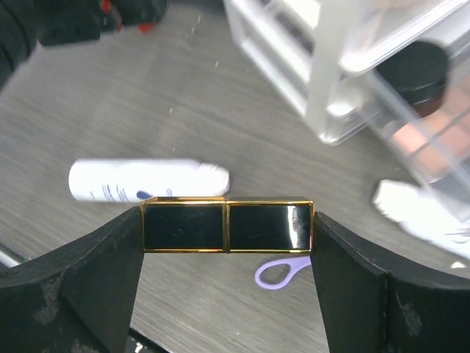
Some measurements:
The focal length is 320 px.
If a depth map placed the purple eyelash curler seen at 298,262 at the distance where the eyeshadow palette seen at 190,224 really is, would the mapped distance for the purple eyelash curler seen at 298,262 be too high or too low?
A) too high
B) too low

B)

Viewed from the camera, which direction does the eyeshadow palette seen at 190,224 move if it trades places with the purple eyelash curler seen at 298,262: right or left?
A) left
B) right

B)

With a depth crop keeping only points closer than some threshold, which of the eyeshadow palette seen at 190,224 or the purple eyelash curler seen at 298,262 could be kept while the other is removed?
A) the eyeshadow palette
B) the purple eyelash curler

A)

Nudge the eyeshadow palette seen at 190,224 a little rightward in the picture: are the purple eyelash curler seen at 298,262 and the eyeshadow palette seen at 190,224 then closer together or further apart?
A) further apart
B) closer together

B)

